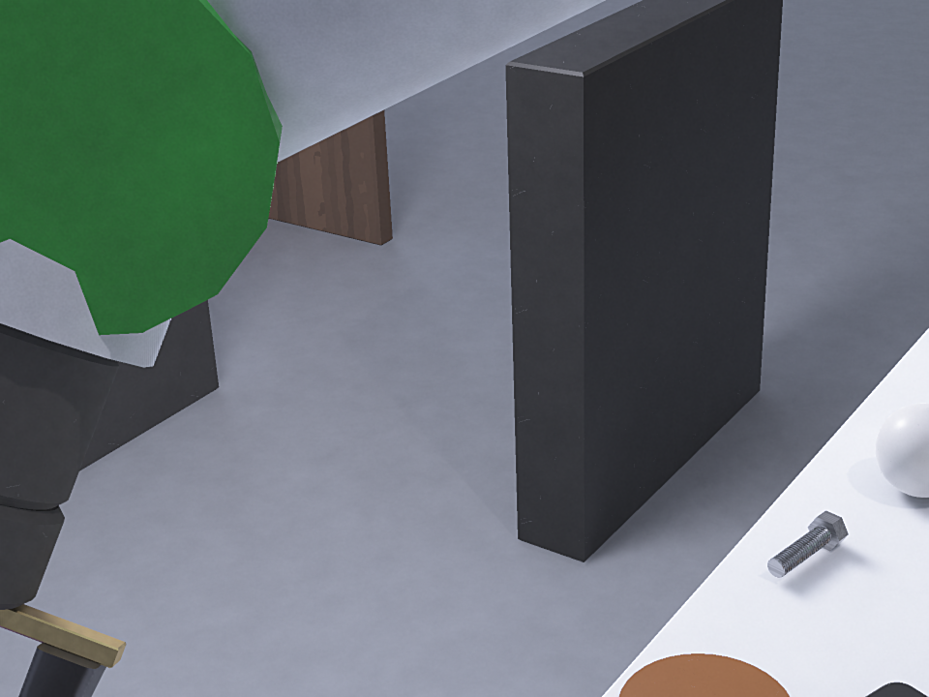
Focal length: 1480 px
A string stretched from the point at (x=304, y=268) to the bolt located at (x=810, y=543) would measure 235.7 centimetres.
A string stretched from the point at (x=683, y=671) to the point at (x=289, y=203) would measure 265.3 centimetres.
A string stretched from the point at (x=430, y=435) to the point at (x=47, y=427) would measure 208.0 centimetres.
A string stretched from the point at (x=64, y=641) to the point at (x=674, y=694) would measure 40.4 centimetres.
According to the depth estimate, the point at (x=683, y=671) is 75.8 centimetres from the camera.
